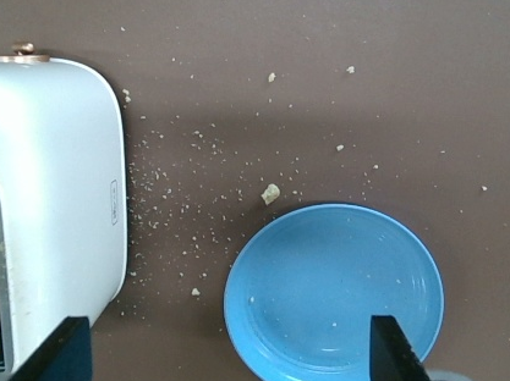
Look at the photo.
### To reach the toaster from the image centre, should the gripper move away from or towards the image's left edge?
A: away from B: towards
B

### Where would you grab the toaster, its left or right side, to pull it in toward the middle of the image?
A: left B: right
B

